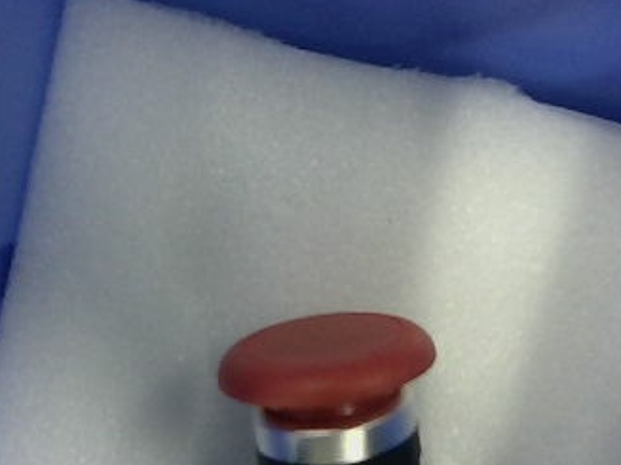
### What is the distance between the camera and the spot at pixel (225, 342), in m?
About 0.179 meters

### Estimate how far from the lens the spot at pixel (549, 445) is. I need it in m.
About 0.181 meters

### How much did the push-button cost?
The photo doesn't show a price, so I can't tell how much it cost.

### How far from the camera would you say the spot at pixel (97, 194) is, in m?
About 0.175 meters

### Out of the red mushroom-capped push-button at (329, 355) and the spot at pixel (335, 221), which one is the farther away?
The spot at pixel (335, 221)

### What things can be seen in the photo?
A red mushroom-shaped push-button with a silver collar and black base, a white foam sheet, and blue surfaces around the sheet.

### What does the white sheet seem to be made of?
Soft foam

